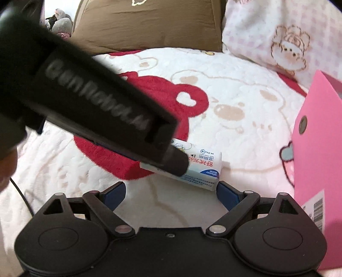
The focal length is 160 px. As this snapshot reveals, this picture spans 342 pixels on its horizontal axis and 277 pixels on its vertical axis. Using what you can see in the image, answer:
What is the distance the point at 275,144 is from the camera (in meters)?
0.182

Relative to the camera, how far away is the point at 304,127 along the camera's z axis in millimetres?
143

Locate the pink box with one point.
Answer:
(316, 160)

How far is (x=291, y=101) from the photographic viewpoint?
0.226 m

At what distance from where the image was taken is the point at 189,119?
0.727 feet

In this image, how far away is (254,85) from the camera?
10.21 inches

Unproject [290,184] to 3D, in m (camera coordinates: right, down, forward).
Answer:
(0.142, 0.043, 0.145)

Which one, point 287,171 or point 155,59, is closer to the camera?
point 287,171

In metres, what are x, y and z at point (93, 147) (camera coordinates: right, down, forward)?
(-0.102, 0.001, 0.197)

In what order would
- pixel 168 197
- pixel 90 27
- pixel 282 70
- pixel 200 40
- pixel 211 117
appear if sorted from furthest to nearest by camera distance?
pixel 90 27
pixel 200 40
pixel 282 70
pixel 211 117
pixel 168 197

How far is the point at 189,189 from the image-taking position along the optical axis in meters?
0.158

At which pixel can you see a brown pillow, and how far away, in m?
[149, 23], 0.348 m

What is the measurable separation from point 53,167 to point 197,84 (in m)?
0.275

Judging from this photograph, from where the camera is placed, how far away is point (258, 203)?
0.079 meters

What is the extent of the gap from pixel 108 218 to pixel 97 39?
0.582 meters

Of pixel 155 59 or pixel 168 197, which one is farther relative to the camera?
pixel 155 59

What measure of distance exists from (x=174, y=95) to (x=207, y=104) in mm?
59

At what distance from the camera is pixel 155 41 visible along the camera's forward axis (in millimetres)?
378

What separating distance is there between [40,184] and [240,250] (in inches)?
9.17
